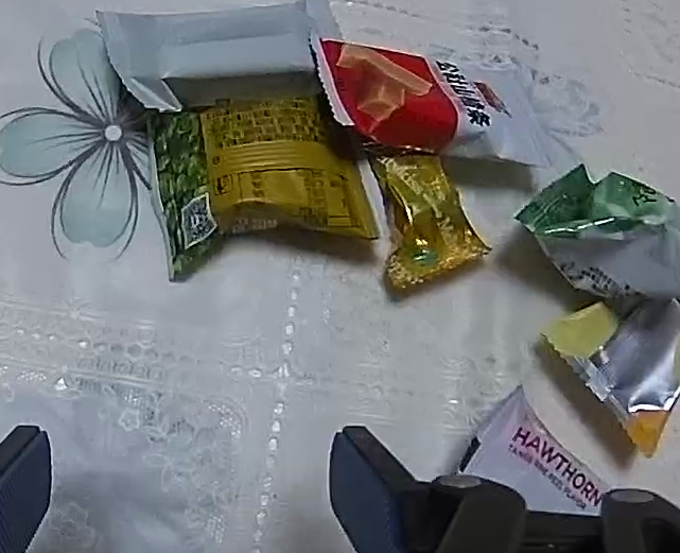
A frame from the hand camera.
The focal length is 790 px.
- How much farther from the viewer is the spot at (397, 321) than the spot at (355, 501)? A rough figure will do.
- Around 10 cm
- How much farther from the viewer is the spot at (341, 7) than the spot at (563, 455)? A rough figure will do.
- Around 5 cm
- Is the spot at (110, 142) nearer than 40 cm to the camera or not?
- Yes
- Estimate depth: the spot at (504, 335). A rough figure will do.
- Around 24 cm
